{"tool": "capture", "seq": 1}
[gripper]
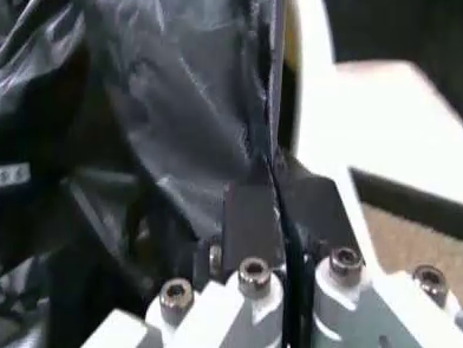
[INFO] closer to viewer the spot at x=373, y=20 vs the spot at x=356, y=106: spot at x=373, y=20
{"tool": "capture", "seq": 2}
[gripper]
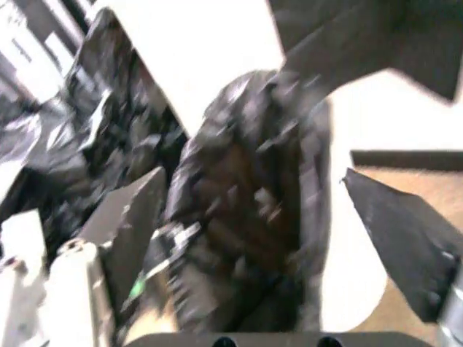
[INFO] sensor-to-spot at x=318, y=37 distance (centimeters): 43.1
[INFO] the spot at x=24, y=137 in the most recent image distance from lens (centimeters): 68.3
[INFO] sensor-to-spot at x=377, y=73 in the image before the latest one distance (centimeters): 51.5
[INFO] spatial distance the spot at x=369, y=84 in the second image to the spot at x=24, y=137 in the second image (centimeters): 92.1
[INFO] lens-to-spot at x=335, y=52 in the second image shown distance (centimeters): 44.8
